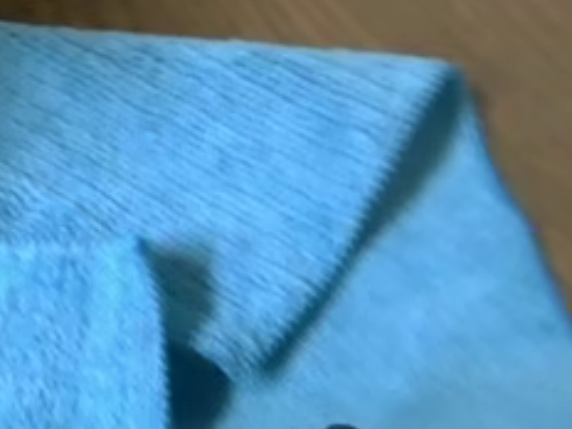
Operator: Where along the depth axis is pixel (565, 378), counting from the camera?
Robot: 8.3in
Operator: I want the one farther from the camera, pixel (523, 156) or pixel (6, 311).
Robot: pixel (523, 156)
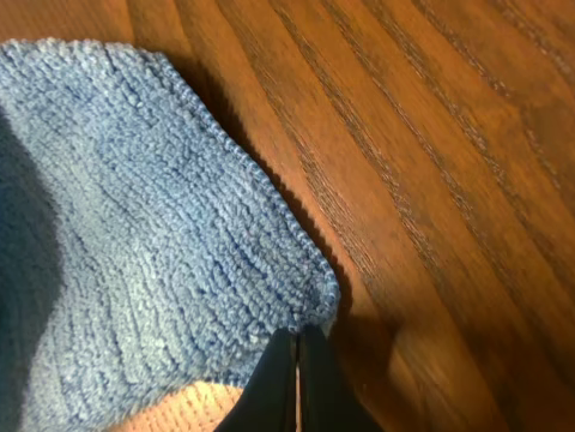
Operator: Where along the depth axis is pixel (103, 37), counting from the camera?
Robot: 5.1in
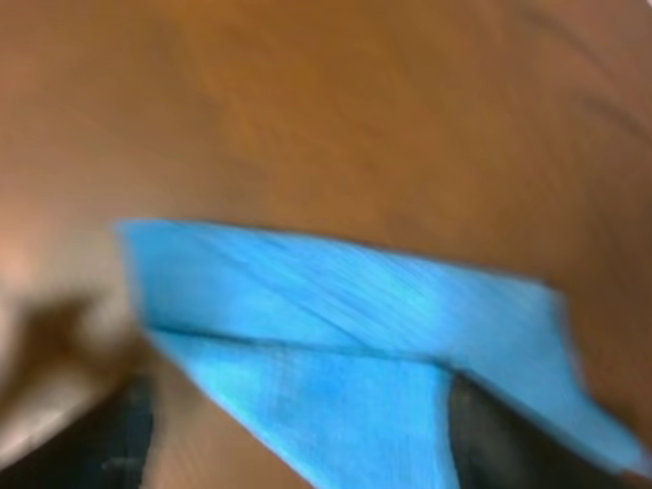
Operator: Where along the depth axis is pixel (57, 404), counting from the camera?
Robot: 11.9in
